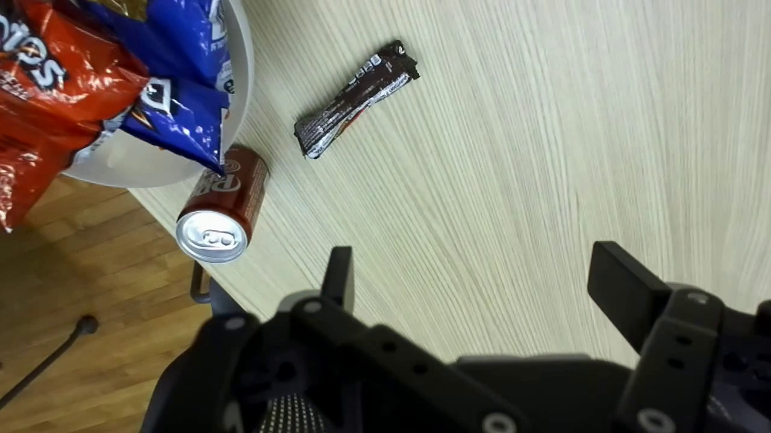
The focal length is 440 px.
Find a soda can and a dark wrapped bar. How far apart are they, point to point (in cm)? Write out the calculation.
Soda can: pixel (232, 195), depth ~ 35.4 cm
Dark wrapped bar: pixel (355, 101), depth ~ 37.7 cm
Offset across the image ~ 12.7 cm
Depth offset = 37.7 - 35.4 = 2.3 cm
Total distance = sqrt(offset across the image**2 + depth offset**2) = sqrt(12.7**2 + 2.3**2) = 12.9 cm
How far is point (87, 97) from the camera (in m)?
0.252
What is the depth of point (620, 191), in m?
0.461
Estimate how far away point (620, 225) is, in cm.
48.8
